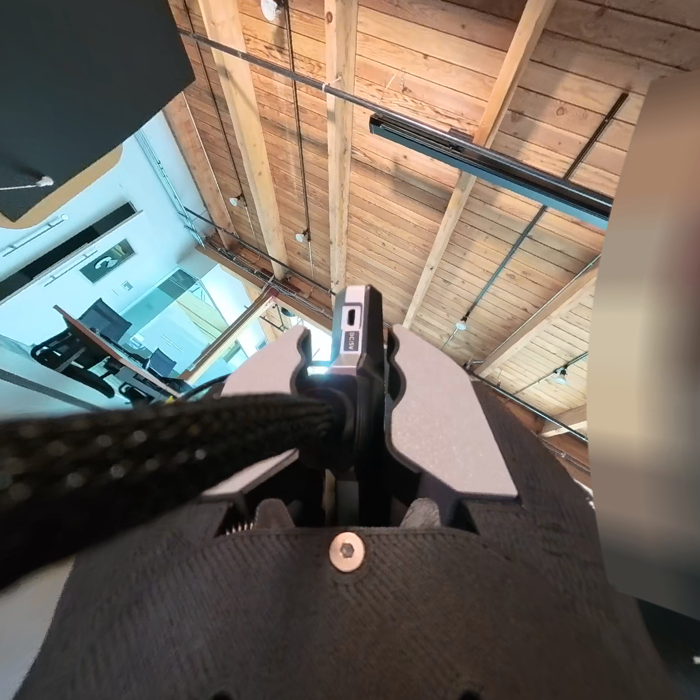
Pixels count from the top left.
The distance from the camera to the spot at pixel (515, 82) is 5.9 feet.
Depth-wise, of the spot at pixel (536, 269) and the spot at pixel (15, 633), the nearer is the spot at pixel (15, 633).
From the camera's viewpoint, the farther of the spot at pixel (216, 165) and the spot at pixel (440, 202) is the spot at pixel (216, 165).
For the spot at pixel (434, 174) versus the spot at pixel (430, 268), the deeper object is the spot at pixel (430, 268).
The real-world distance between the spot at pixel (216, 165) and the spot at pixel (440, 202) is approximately 11.4 feet.
